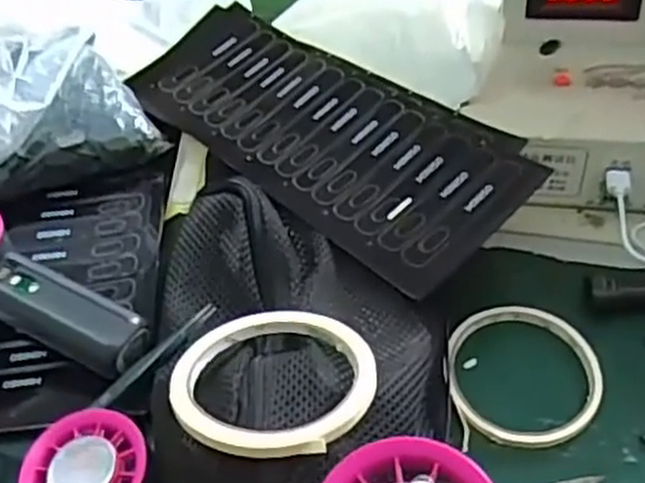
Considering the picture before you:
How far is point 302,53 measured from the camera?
57.4 cm

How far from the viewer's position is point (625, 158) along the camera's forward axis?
0.484m

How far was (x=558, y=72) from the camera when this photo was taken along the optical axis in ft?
1.744

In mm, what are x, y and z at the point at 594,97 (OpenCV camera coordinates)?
(180, -96, 509)

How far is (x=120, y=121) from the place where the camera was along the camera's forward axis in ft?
1.812

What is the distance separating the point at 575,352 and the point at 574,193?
119mm

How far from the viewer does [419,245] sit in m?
0.440

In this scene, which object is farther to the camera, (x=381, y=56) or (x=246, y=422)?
(x=381, y=56)

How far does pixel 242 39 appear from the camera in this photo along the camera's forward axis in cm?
59.9

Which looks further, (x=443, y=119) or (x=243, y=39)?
(x=243, y=39)

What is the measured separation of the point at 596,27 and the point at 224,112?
0.274m

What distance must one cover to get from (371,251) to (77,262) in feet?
0.646

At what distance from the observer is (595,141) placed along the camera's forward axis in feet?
1.578

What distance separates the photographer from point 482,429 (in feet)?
1.326

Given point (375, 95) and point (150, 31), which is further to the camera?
point (150, 31)

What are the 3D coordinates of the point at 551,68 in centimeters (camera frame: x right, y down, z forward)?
(16.0, -12.1, 53.6)

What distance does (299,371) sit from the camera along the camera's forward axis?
37.2 centimetres

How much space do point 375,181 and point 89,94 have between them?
0.732 ft

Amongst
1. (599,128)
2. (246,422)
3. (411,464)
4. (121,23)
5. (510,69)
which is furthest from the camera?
(121,23)

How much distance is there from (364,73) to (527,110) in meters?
0.117

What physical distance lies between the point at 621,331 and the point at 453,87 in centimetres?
18.9

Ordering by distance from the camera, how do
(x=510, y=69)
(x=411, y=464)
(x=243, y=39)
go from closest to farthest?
(x=411, y=464) < (x=510, y=69) < (x=243, y=39)

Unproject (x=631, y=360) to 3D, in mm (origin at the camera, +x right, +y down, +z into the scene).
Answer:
(173, 67, 431)
